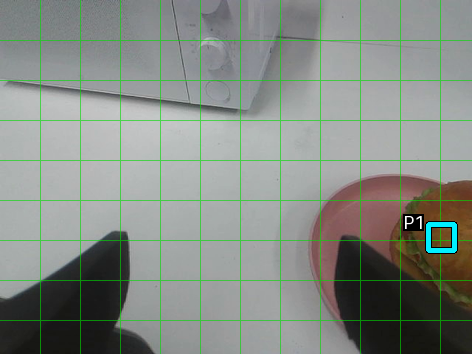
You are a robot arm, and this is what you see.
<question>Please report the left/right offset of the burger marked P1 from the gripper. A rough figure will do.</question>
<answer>right: 16 cm</answer>
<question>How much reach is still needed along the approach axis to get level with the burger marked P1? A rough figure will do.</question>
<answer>14 cm</answer>
